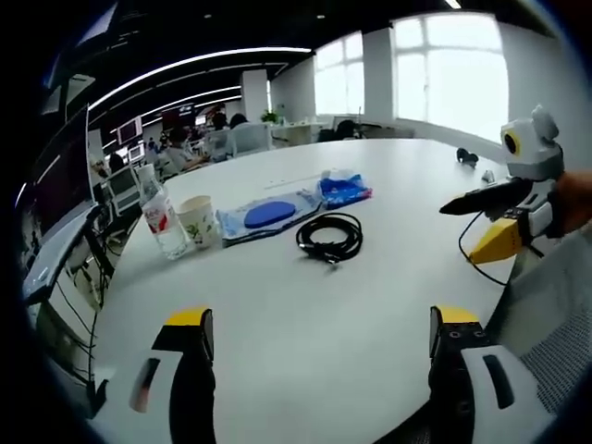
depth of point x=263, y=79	4345 millimetres
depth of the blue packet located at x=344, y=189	466 millimetres
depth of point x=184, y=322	78 millimetres
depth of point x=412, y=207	416 millimetres
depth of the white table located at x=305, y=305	224 millimetres
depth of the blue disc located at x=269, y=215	384 millimetres
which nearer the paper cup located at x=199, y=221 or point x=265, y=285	Point x=265, y=285
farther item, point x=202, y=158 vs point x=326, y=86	Point x=326, y=86
